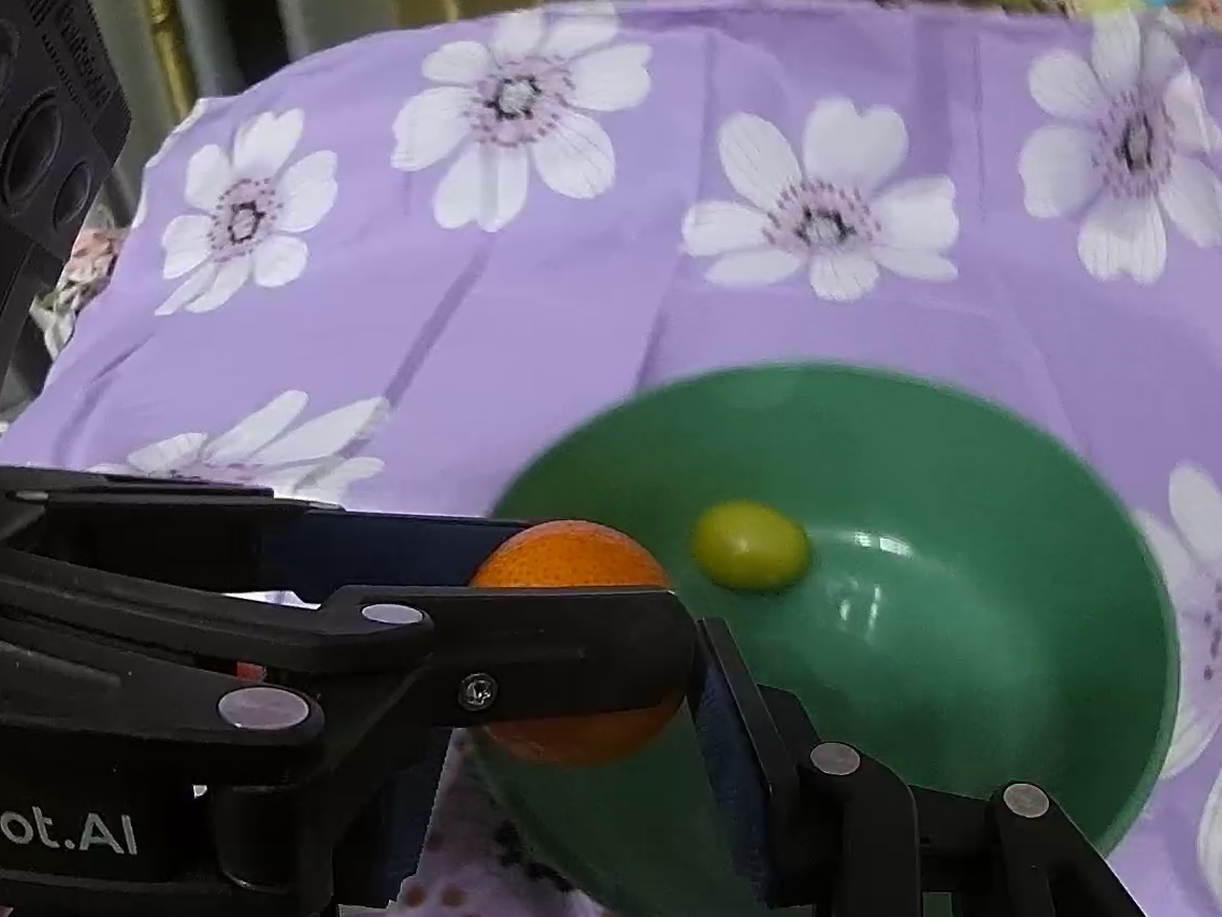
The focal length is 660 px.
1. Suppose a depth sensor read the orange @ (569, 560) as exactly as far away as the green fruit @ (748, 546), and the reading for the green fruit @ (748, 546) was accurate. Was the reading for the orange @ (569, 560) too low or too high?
too high
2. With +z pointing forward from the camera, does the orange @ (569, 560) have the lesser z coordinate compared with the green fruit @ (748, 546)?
yes
